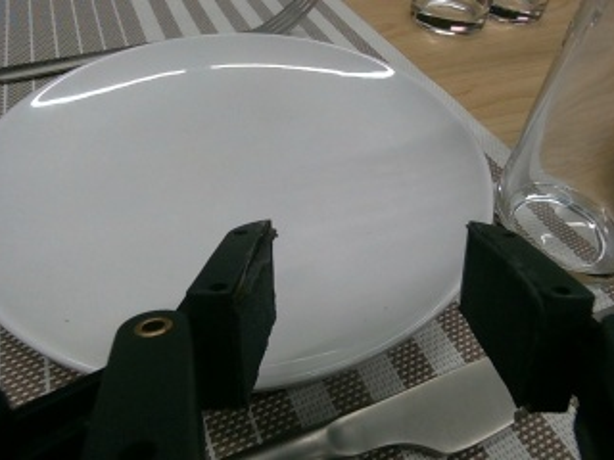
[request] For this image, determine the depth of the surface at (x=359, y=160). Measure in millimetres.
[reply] Approximately 190 millimetres.
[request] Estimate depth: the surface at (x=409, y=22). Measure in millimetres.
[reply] Somewhere near 307 millimetres.
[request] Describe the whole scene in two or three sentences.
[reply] A place setting on a wooden table has an empty white plate on a striped, woven placemat, with a fork beyond it and a knife on the near side. Clear glassware stands to the right and at the top of the view. Two dark gripper fingers reach in from the bottom of the picture.
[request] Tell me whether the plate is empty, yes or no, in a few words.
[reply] Yes, it's empty.
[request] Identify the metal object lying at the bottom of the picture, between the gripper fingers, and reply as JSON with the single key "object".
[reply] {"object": "knife"}
